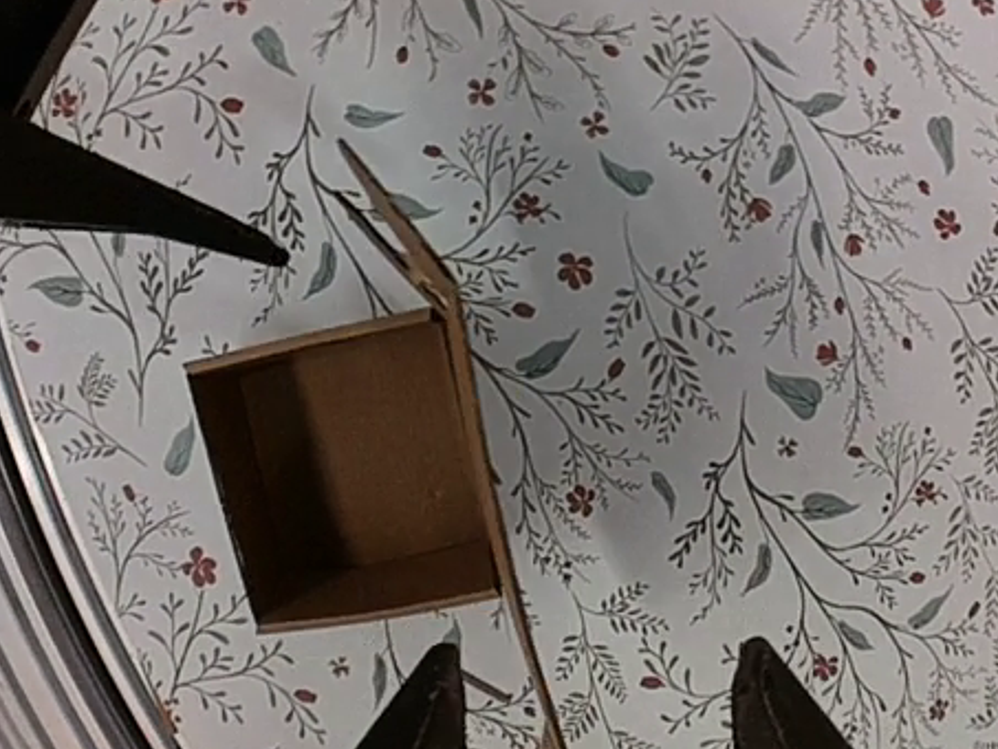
- Fingertips: closer than 10 centimeters to the box at (344, 435)? Write 1 for yes and 0 for no.
- 0
